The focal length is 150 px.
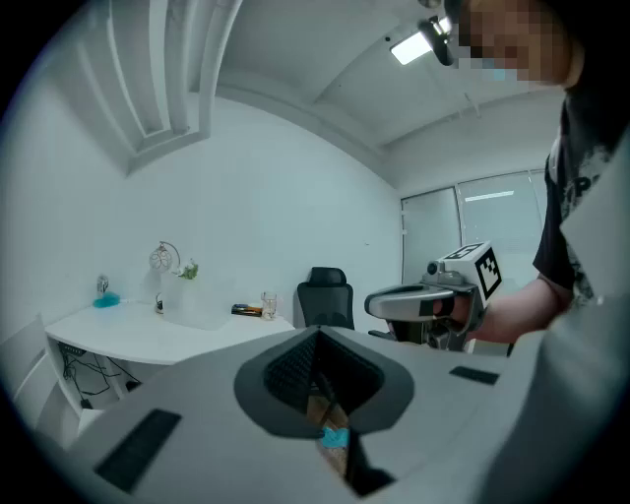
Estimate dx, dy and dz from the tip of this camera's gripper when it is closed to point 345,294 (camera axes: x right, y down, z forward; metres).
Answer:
(0.256, 0.329, 1.182)

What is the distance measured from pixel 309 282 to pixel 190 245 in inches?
36.32

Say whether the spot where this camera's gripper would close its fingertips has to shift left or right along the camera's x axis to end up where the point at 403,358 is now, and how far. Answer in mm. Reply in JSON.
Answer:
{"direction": "right", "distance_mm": 36}

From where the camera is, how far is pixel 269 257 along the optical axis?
3.609 ft

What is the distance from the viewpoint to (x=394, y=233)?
208.9 centimetres

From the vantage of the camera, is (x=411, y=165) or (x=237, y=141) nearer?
(x=237, y=141)

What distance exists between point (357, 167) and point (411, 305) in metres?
1.984

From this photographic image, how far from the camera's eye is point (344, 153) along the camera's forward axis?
158.6 cm

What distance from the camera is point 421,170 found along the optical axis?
6.217 ft

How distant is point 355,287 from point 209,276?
1392 mm

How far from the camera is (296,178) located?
124.4 centimetres

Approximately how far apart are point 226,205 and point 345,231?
1.118 meters

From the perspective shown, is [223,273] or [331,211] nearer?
[223,273]

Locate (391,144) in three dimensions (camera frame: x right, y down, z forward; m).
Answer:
(1.453, -2.085, 2.296)

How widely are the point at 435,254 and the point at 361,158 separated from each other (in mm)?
1790

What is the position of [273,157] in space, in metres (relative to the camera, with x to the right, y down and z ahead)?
(-0.363, -0.811, 1.120)

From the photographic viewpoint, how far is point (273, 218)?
3.688 feet

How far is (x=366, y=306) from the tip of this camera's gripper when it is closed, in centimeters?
8.6

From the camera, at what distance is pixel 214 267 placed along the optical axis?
882mm

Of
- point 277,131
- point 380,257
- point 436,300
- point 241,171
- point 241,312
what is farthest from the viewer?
point 380,257

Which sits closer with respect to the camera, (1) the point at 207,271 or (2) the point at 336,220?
(1) the point at 207,271

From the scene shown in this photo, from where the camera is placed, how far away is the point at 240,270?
3.224ft

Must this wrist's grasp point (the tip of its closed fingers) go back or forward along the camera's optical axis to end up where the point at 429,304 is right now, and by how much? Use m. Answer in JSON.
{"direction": "forward", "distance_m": 0.035}

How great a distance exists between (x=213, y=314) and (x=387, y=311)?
1061 mm

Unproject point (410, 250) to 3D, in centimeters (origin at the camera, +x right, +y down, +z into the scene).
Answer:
(148.3, -3.0, 207.9)

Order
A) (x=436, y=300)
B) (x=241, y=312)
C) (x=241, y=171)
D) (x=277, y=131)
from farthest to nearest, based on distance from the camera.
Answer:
(x=277, y=131) → (x=241, y=171) → (x=241, y=312) → (x=436, y=300)

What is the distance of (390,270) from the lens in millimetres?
1992
